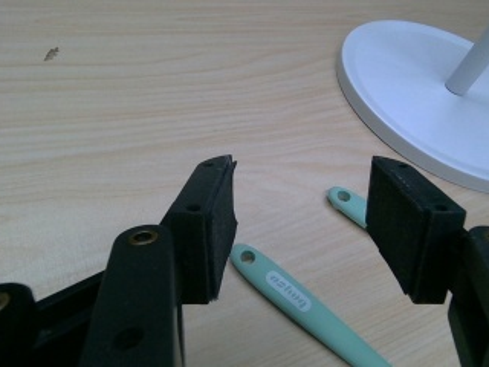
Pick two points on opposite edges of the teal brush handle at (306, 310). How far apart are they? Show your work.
Actual size ≈ 1.4 cm
Edge pixels: (297, 321), (317, 298)
Size in pixels = √((317 - 297)² + (321 - 298)²) = 30 px
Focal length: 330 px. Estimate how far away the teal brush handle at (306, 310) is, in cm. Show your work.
Distance = focal length × actual size / size in pixels = 330 × 1.4 / 30 = 15.4 cm
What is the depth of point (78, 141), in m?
0.185
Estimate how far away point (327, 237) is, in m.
0.184
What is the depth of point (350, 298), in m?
0.166
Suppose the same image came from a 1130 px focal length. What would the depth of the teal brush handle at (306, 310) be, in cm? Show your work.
Distance = focal length × actual size / size in pixels = 1130 × 1.4 / 30 = 52.7 cm
